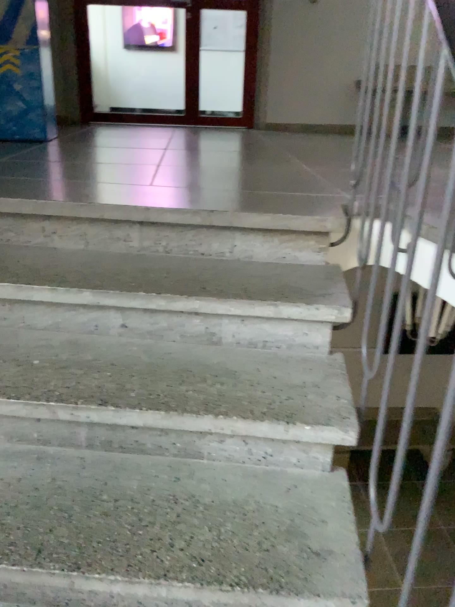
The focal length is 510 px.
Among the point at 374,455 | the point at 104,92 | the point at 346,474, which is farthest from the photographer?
the point at 104,92

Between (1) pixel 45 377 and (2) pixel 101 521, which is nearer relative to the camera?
(2) pixel 101 521

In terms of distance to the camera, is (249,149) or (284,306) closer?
(284,306)

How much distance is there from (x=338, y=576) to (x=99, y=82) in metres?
4.85

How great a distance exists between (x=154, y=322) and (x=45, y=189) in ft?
2.70

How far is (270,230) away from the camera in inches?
62.9

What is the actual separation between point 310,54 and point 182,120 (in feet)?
4.42

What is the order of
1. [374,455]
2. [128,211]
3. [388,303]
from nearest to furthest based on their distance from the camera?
[374,455], [388,303], [128,211]

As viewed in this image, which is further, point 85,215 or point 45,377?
point 85,215

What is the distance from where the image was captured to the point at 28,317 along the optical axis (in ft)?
4.86

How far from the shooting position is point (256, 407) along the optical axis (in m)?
1.18

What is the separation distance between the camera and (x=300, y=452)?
1209 mm

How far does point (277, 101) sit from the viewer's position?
4855 millimetres

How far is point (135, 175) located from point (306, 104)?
3193 millimetres

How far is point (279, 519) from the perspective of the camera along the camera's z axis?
108cm

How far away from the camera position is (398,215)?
1079 millimetres

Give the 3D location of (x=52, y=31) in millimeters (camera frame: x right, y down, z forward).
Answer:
(-1235, -1882, 3582)

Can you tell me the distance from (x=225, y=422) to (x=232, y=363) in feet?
0.79

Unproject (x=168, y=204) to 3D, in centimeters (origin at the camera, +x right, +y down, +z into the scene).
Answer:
(-19, -30, 165)

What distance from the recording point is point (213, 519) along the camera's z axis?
108 cm

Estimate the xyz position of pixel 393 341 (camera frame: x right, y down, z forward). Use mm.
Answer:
(326, 87, 989)

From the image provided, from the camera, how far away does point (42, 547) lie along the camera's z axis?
3.30 ft

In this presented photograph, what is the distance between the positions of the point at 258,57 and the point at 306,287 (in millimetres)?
3936
